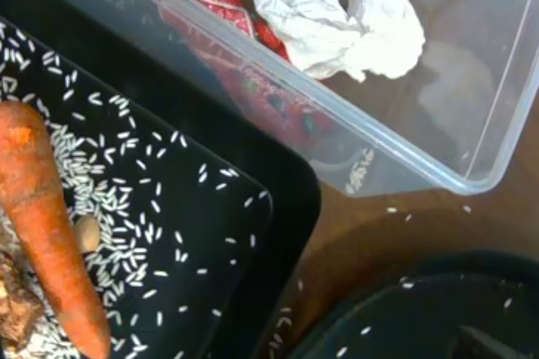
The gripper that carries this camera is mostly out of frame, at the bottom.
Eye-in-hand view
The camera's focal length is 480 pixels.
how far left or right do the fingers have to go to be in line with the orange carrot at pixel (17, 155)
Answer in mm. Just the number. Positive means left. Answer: 94
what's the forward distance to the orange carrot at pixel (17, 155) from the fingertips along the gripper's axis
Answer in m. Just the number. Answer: 0.127
